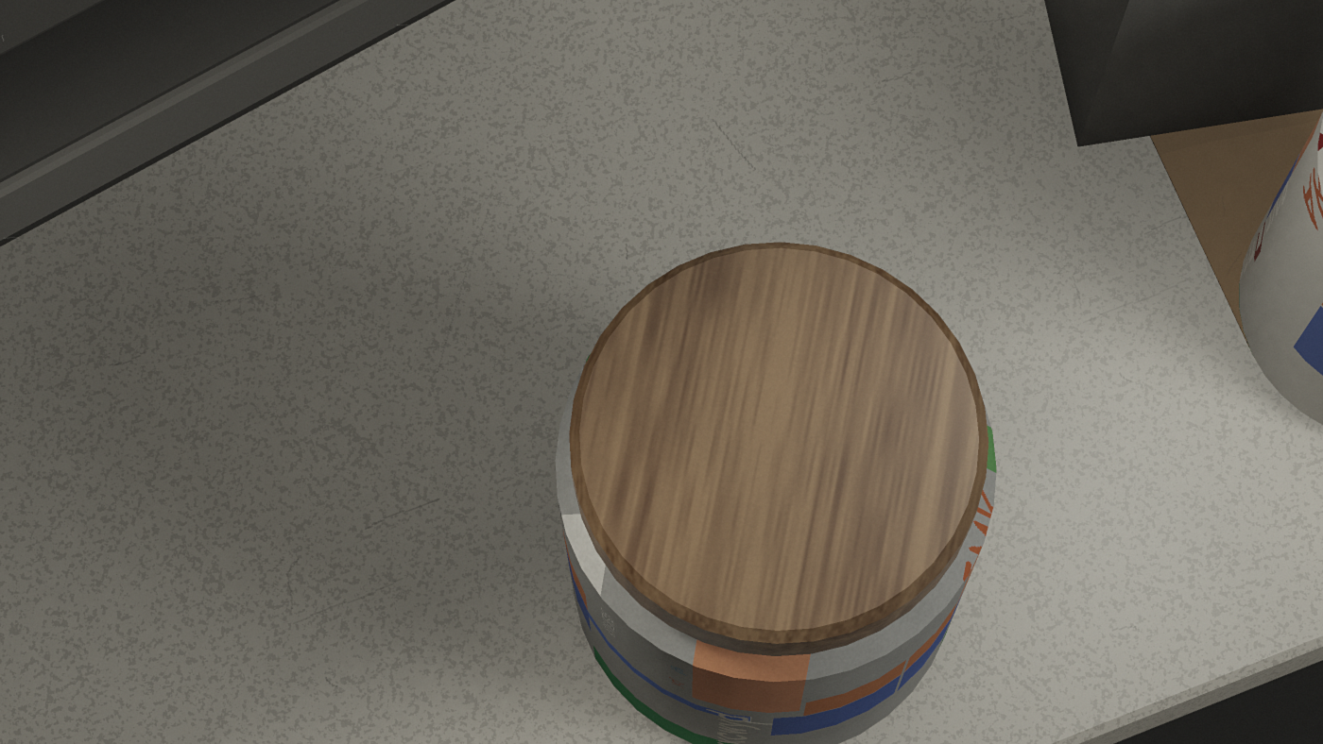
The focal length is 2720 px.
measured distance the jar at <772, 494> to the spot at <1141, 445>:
14.6 centimeters
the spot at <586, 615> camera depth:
56.7 centimeters
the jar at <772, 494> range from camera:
50.5 centimeters
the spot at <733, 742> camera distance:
57.9 centimeters
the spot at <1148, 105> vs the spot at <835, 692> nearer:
the spot at <835, 692>
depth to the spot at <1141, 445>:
62.0 centimeters
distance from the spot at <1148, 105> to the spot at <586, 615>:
18.0 centimeters
